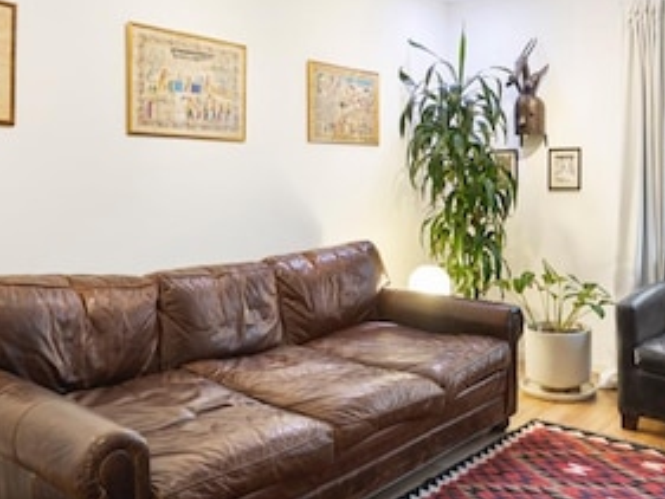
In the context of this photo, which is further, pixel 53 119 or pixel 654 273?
pixel 654 273

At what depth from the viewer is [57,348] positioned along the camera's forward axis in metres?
2.74

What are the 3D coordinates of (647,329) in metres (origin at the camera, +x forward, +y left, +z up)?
(3.57, -1.67, -0.42)

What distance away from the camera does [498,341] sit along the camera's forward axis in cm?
351

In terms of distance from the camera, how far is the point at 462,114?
440 cm

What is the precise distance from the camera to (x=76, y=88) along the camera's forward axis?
3.04 metres

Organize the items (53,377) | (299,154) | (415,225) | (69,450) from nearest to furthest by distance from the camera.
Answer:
(69,450) → (53,377) → (299,154) → (415,225)

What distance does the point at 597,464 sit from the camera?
3174 mm

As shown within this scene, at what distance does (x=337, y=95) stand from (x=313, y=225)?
0.82 metres

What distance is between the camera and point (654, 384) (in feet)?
11.2

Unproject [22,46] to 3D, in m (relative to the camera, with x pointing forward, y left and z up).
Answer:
(2.85, 1.24, 0.84)

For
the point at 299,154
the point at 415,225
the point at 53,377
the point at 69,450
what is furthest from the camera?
the point at 415,225

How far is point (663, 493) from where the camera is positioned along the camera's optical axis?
113 inches

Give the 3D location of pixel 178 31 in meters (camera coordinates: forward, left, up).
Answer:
(3.35, 0.74, 1.07)

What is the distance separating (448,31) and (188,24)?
7.72 feet

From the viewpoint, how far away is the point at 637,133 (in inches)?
162

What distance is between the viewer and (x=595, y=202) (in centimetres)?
444

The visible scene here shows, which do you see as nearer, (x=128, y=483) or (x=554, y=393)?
(x=128, y=483)

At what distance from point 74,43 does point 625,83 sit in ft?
10.4

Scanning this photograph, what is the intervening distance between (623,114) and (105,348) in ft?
10.8

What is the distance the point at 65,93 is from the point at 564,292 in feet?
10.9

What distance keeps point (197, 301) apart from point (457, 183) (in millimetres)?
1960

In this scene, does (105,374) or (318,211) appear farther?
(318,211)
